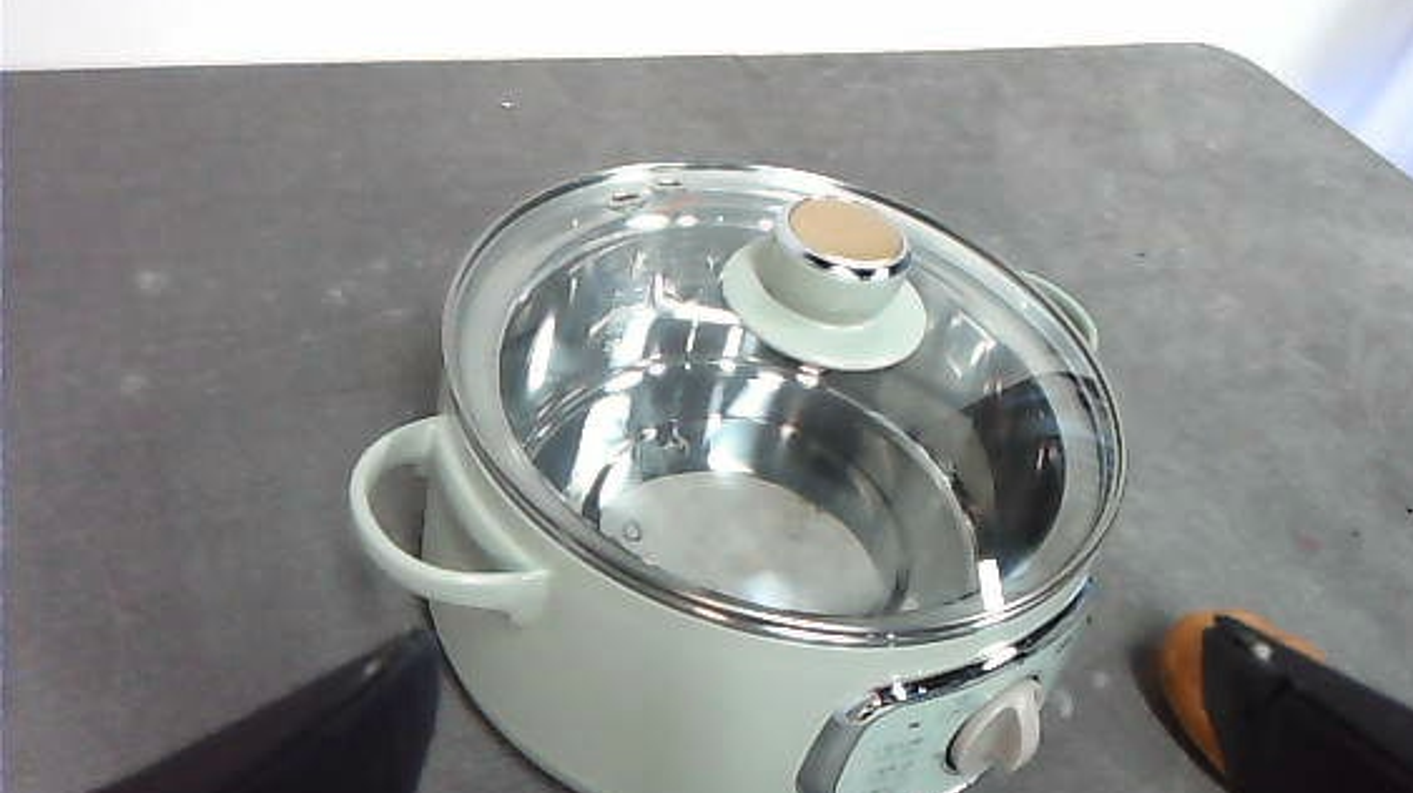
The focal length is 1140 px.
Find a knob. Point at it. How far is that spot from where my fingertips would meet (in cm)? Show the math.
Where the fingertips would meet: at (820, 661), depth ≈ 13.3 cm
Knob: at (1000, 736), depth ≈ 36.7 cm
Ahead = object depth − fingertip depth = 36.7 − 13.3 = 23.4 cm
Right of the fingertips ≈ 5.8 cm
Down from the fingertips ≈ 7.1 cm
Distance = √(ahead² + right² + down²) = √(23.4² + 5.8² + 7.1²) = 25.1 cm
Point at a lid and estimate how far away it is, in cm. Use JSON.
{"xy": [779, 402], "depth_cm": 50.7}
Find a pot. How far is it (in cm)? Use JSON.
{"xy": [771, 460], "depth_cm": 52.1}
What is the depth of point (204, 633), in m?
0.426
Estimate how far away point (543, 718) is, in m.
0.368
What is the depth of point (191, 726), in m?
0.399
